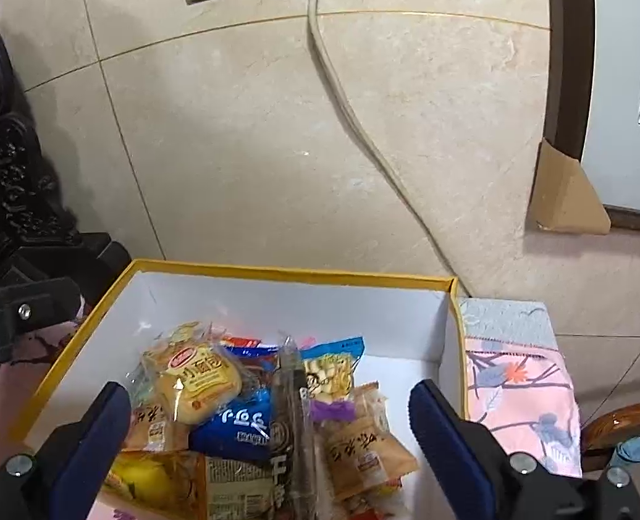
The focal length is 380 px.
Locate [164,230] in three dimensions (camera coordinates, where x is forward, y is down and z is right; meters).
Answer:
(0.482, -0.042, -0.208)

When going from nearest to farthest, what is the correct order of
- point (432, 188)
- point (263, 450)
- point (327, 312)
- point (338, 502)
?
point (338, 502) → point (263, 450) → point (327, 312) → point (432, 188)

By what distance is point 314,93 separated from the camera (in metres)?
0.346

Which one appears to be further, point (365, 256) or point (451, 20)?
point (365, 256)

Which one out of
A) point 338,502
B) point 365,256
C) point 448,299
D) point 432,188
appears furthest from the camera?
point 365,256

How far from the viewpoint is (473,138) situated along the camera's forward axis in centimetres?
34.5

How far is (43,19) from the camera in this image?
0.982 ft

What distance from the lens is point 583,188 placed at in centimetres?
29.5

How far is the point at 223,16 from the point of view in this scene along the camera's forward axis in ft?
0.997

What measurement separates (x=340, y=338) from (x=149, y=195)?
0.297 metres

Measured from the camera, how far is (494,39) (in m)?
0.279

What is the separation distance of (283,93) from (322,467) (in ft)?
1.101

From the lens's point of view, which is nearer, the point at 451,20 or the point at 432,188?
the point at 451,20

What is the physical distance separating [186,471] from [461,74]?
1.364 feet

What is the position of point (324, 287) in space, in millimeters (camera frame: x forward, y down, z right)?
(336, 24, 4)

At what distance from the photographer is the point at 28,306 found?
0.104 m

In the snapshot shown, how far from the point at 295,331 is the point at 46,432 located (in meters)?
0.260

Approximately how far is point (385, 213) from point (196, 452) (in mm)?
307

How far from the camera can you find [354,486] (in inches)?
9.64

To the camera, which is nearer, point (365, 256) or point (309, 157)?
point (309, 157)

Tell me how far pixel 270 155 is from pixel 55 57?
30.7cm

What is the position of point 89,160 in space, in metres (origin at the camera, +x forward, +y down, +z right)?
(0.426, -0.138, -0.300)

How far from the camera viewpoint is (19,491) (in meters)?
0.046
